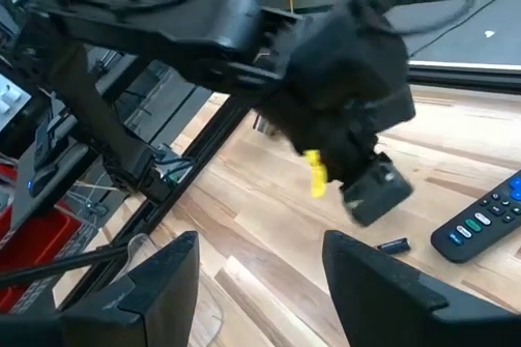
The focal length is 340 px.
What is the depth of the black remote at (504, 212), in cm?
30.1
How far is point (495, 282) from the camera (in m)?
0.310
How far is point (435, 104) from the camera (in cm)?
45.2
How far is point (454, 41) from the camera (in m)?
1.611
